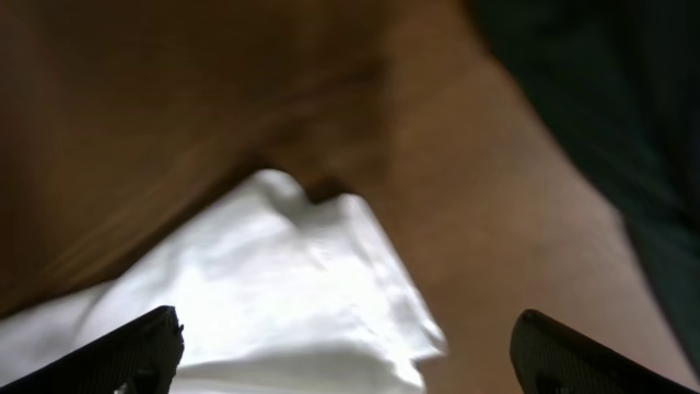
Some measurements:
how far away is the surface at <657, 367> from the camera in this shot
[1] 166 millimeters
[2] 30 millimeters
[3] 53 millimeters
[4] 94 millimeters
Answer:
[1] 166 millimeters
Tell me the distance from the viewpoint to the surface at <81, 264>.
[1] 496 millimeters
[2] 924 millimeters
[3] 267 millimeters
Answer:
[3] 267 millimeters
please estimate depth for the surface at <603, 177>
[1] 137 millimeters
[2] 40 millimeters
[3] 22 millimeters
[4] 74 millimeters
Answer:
[1] 137 millimeters
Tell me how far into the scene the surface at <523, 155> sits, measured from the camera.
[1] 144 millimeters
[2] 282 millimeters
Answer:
[1] 144 millimeters
